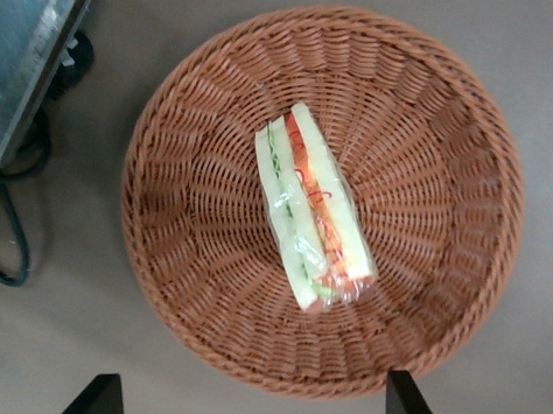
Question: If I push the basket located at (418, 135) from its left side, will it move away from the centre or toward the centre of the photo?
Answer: away from the centre

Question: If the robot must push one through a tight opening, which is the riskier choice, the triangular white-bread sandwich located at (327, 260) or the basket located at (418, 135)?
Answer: the basket

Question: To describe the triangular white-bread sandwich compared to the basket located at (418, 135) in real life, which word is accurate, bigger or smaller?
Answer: smaller

